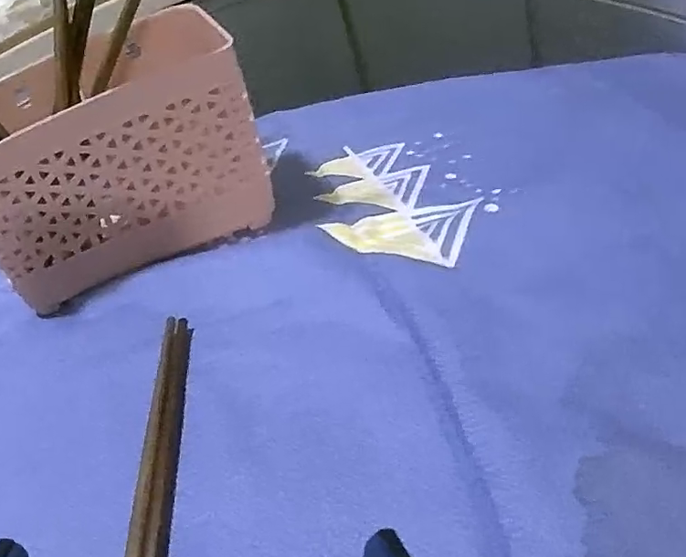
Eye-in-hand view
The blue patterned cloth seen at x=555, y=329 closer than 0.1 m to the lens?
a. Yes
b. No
b.
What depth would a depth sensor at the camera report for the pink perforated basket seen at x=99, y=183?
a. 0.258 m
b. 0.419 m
a.
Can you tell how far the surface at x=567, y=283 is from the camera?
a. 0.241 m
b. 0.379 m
a.
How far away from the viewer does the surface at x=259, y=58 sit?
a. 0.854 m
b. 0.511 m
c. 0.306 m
a.
